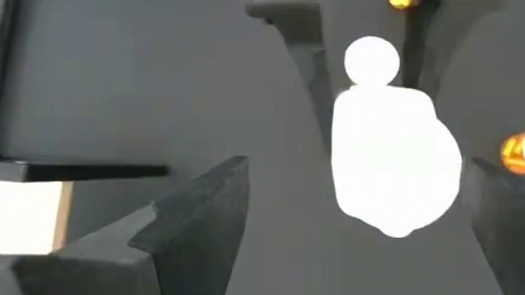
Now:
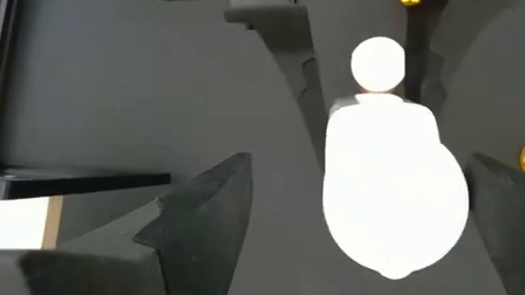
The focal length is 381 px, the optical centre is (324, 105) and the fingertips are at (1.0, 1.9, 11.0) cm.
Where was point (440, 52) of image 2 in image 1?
[434, 46]
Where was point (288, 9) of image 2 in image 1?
[305, 6]
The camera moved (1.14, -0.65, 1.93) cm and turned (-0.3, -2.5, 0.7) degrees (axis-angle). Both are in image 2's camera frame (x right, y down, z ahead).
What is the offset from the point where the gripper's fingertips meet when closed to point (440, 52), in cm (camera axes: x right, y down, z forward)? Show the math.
Match in image 1: (434, 46)
Lens distortion: small
With the camera's turn undone = (434, 46) rotated by (0.3, 2.5, -0.7) degrees = (452, 42)
Disparity in x = 452 − 440 = 12 px
Pixels from centre = 452 − 324 = 128 px
Depth = (focal length × move right − pixels from centre × move ahead) ÷ disparity = (381 × 1.14 − 128 × 1.93) ÷ 12 = (434.34 − 247.04) ÷ 12 = 187.3 ÷ 12 = 15.6 cm
Right of the camera = (x − centre x) × depth ÷ focal length = (440 − 324) × 15.6 ÷ 381 = 4.7 cm
Down from the camera = (y − centre y) × depth ÷ focal length = (52 − 105) × 15.6 ÷ 381 = -2.2 cm
Offset = (right, down, depth) − fingertips = (4.7, -2.2, 15.6) − (1.0, 1.9, 11.0) = (3.7, -4.1, 4.6) cm
If I closed now, would that point be between the fingertips? no
